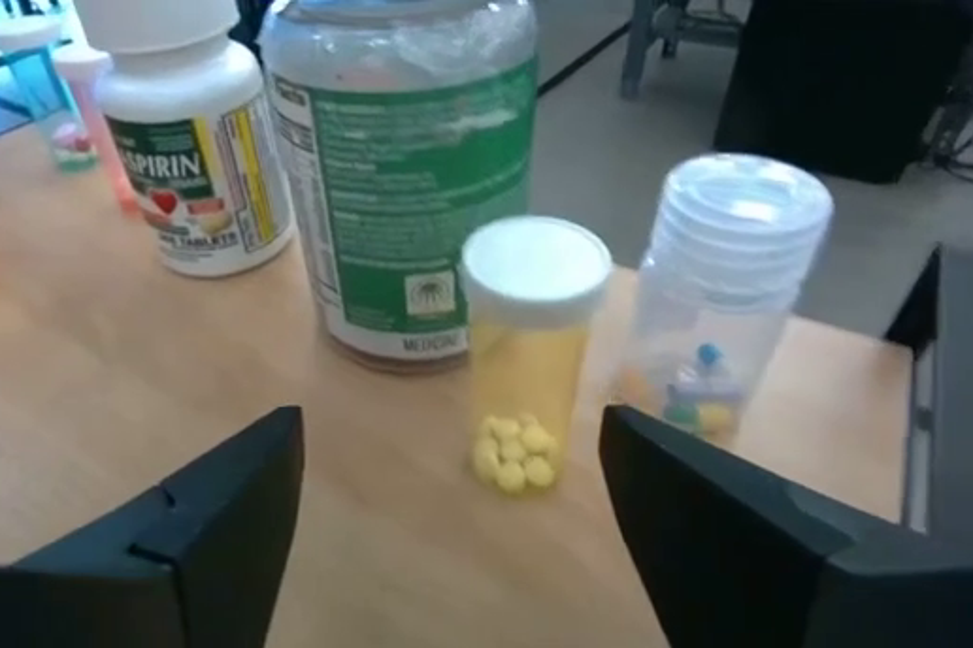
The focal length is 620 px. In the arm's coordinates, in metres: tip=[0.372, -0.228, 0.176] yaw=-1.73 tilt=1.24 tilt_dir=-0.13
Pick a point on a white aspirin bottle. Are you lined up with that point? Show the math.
White aspirin bottle: pixel (191, 159)
Going straight down, the gripper lands at: (470, 556)
Offset right in the picture: about -0.075 m
Offset up in the picture: about 0.101 m
Picture right, in the arm's axes = (cos(yaw), sin(yaw)) = (cos(-1.73), sin(-1.73)) = (-0.159, -0.987)
Picture up, in the arm's axes = (-sin(yaw), cos(yaw)) = (0.987, -0.159)
Move = offset right * picture right + offset up * picture up = -0.075 * (-0.159, -0.987) + 0.101 * (0.987, -0.159) = (0.112, 0.058) m
New position = tip + move = (0.372, -0.228) + (0.112, 0.058) = (0.484, -0.170) m
Distance to move = sqrt(0.112^2 + 0.058^2) = 0.126 m
Lined up (within 0.02 m)? 0.126 >= 0.02, so no
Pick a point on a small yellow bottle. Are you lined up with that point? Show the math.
Small yellow bottle: pixel (530, 353)
Going straight down, the gripper lands at: (470, 556)
Offset right in the picture: about 0.013 m
Offset up in the picture: about 0.015 m
Picture right, in the arm's axes = (cos(yaw), sin(yaw)) = (cos(-1.73), sin(-1.73)) = (-0.159, -0.987)
Picture up, in the arm's axes = (-sin(yaw), cos(yaw)) = (0.987, -0.159)
Move = offset right * picture right + offset up * picture up = 0.013 * (-0.159, -0.987) + 0.015 * (0.987, -0.159) = (0.013, -0.015) m
New position = tip + move = (0.372, -0.228) + (0.013, -0.015) = (0.385, -0.243) m
Distance to move = sqrt(0.013^2 + (-0.015)^2) = 0.01985 m
Lined up (within 0.02 m)? 0.01985 < 0.02, so yes
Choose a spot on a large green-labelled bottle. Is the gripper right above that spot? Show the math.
Large green-labelled bottle: pixel (404, 172)
Going straight down, the gripper lands at: (470, 556)
Offset right in the picture: about -0.010 m
Offset up in the picture: about 0.048 m
Picture right, in the arm's axes = (cos(yaw), sin(yaw)) = (cos(-1.73), sin(-1.73)) = (-0.159, -0.987)
Picture up, in the arm's axes = (-sin(yaw), cos(yaw)) = (0.987, -0.159)
Move = offset right * picture right + offset up * picture up = -0.010 * (-0.159, -0.987) + 0.048 * (0.987, -0.159) = (0.049, 0.002) m
New position = tip + move = (0.372, -0.228) + (0.049, 0.002) = (0.421, -0.226) m
Distance to move = sqrt(0.049^2 + 0.002^2) = 0.049 m
Lined up (within 0.02 m)? 0.049 >= 0.02, so no
